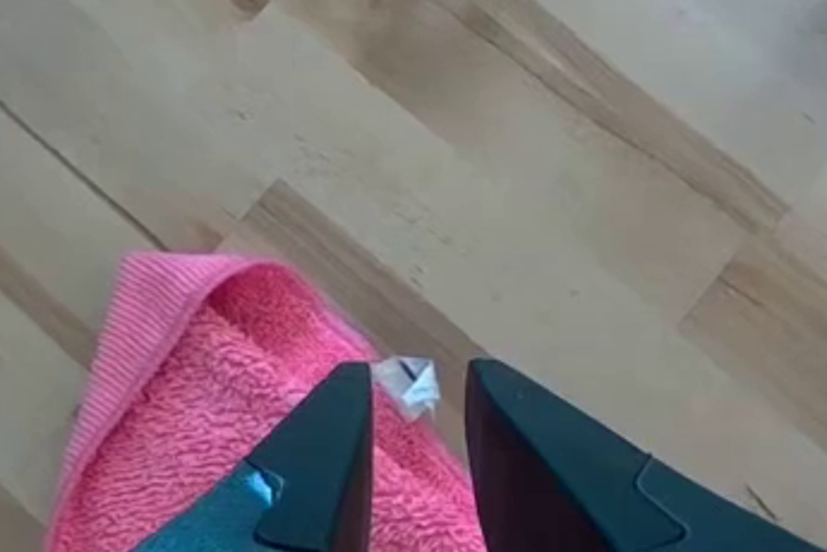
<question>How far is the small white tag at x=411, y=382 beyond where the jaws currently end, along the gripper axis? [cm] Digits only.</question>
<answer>10.7</answer>
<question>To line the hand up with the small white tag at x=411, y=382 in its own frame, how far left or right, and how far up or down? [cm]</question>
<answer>0.4 right, 5.6 down</answer>
